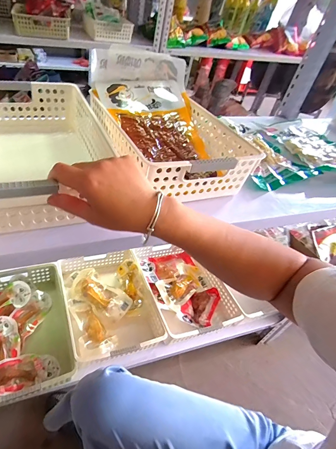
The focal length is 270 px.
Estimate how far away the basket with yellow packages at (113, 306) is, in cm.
84.1
